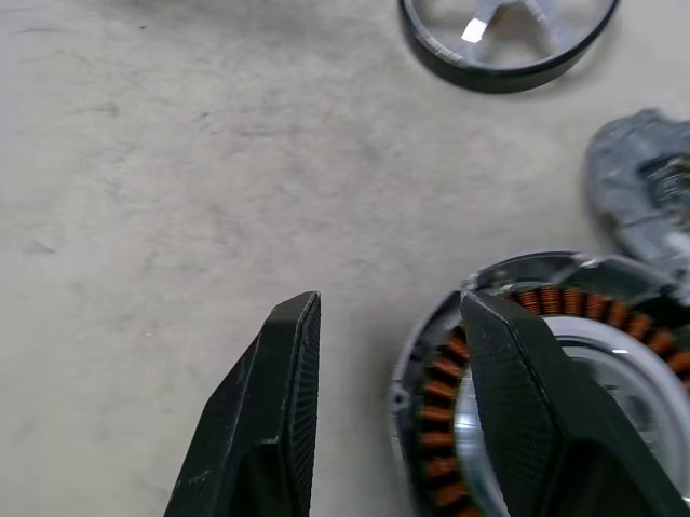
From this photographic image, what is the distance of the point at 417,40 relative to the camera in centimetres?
16.5

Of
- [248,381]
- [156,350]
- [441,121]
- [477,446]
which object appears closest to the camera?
[248,381]

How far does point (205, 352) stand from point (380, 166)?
0.089 m

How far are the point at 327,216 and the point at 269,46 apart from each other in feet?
0.278

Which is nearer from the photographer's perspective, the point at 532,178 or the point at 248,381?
the point at 248,381

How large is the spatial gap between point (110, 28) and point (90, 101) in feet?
0.133

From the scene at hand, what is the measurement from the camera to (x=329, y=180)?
0.509 feet

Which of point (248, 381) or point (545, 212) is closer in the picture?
point (248, 381)

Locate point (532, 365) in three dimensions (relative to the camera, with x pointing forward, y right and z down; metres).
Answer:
(0.067, 0.030, 0.017)

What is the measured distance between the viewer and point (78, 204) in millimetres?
150

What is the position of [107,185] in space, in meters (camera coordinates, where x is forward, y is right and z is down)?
(0.153, -0.086, -0.027)

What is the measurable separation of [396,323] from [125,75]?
0.485 feet

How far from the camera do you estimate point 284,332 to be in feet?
0.245

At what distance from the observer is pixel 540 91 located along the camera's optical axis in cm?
17.3

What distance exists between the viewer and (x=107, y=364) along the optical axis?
0.425ft

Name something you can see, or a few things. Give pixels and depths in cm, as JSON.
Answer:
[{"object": "round silver motor housing", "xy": [632, 378], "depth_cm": 11.0}]

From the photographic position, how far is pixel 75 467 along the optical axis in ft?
0.388

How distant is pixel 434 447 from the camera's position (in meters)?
0.103
